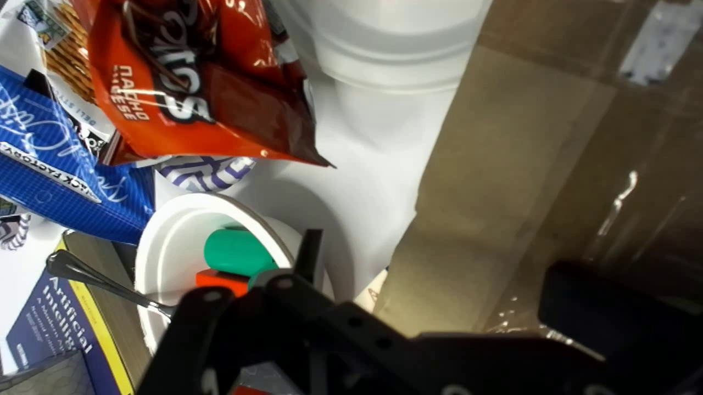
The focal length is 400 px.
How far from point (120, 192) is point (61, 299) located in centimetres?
20.4

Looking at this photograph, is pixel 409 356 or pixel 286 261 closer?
pixel 409 356

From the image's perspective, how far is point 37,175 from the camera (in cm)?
26.0

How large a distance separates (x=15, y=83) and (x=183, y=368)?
0.248 meters

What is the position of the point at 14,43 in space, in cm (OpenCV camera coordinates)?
(-19.6, -8.9, 23.2)

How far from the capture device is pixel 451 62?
0.195 m

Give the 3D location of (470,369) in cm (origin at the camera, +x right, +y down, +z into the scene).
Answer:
(2.4, 3.6, 8.4)

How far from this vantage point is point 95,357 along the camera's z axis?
1.206 ft

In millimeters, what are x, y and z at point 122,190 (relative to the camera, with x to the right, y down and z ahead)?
(-152, -5, 264)

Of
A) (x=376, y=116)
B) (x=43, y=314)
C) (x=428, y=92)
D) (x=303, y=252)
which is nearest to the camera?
(x=303, y=252)

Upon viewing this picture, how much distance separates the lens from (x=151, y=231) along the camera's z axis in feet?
0.846

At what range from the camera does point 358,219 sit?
0.246 m

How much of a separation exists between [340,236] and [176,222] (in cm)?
10.5

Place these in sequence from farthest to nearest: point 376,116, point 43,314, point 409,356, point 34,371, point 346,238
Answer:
1. point 43,314
2. point 34,371
3. point 346,238
4. point 376,116
5. point 409,356

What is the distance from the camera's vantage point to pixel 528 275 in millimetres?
154

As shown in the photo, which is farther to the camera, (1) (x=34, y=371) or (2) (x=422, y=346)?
(1) (x=34, y=371)

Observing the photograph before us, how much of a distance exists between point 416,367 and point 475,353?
22mm

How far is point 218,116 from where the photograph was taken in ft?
0.543

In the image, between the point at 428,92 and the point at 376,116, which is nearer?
the point at 428,92

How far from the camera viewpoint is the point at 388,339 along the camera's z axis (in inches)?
3.38

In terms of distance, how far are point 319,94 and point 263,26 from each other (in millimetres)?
69

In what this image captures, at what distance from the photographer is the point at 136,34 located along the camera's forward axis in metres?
0.167
